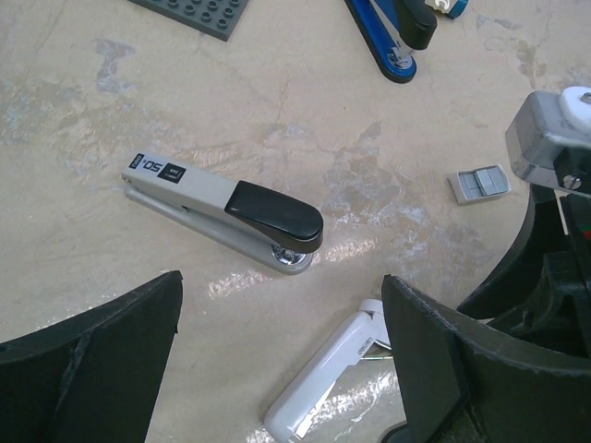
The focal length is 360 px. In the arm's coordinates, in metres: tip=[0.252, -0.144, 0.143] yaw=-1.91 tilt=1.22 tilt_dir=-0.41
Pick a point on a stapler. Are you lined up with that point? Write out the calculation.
Stapler: pixel (273, 228)
Spot straight below the gripper: (252, 319)
Offset right in the image: about 0.006 m
Offset up in the image: about 0.049 m
Image right, in the arm's axes = (cos(yaw), sin(yaw)) = (cos(-1.91), sin(-1.91)) = (-0.333, -0.943)
Image up, in the arm's axes = (-sin(yaw), cos(yaw)) = (0.943, -0.333)
Move = offset right * image right + offset up * image up = 0.006 * (-0.333, -0.943) + 0.049 * (0.943, -0.333) = (0.044, -0.022) m
Target = tip + move = (0.252, -0.144) + (0.044, -0.022) = (0.296, -0.166) m
Distance to move = sqrt(0.044^2 + (-0.022)^2) = 0.049 m
Lined up (within 0.02 m)? 0.049 >= 0.02, so no
